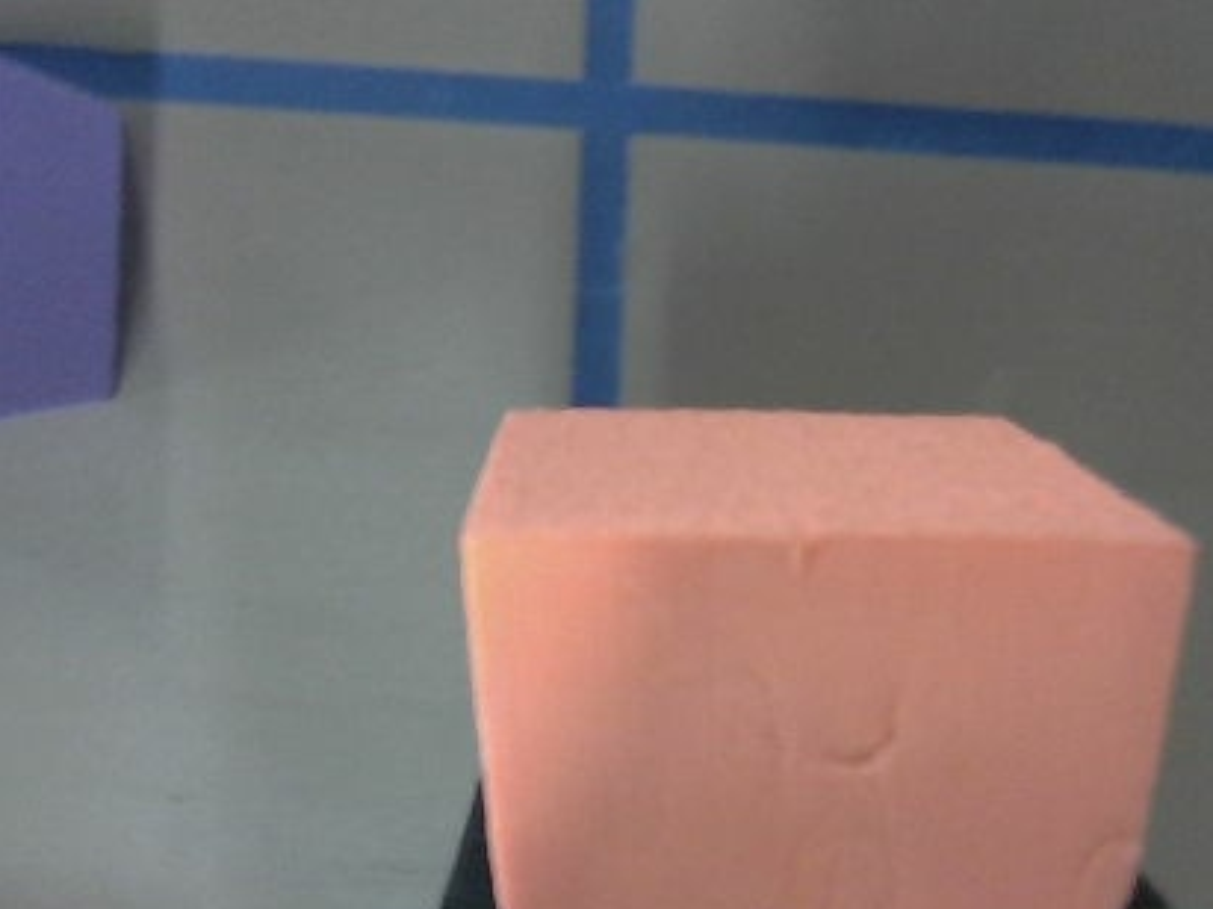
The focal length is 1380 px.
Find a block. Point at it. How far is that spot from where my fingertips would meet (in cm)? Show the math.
Where the fingertips would meet: at (778, 847), depth ≈ 15.9 cm
Block: at (821, 677), depth ≈ 10.8 cm
Forward = object depth - fingertip depth = 10.8 - 15.9 = -5.1 cm
Right of the fingertips ≈ 0.0 cm
Down from the fingertips ≈ -2.6 cm
Straight-line distance = √(forward² + right² + down²) = √((-5.1)² + 0.0² + (-2.6)²) = 5.7 cm
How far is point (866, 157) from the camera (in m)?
0.281
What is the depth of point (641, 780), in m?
0.110
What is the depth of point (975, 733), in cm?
11.0
